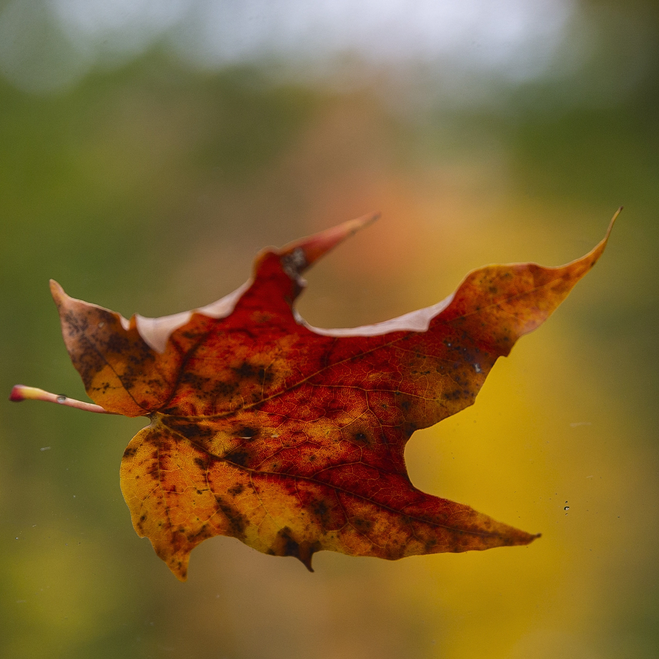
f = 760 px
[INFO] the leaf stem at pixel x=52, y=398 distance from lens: 4.7 in.
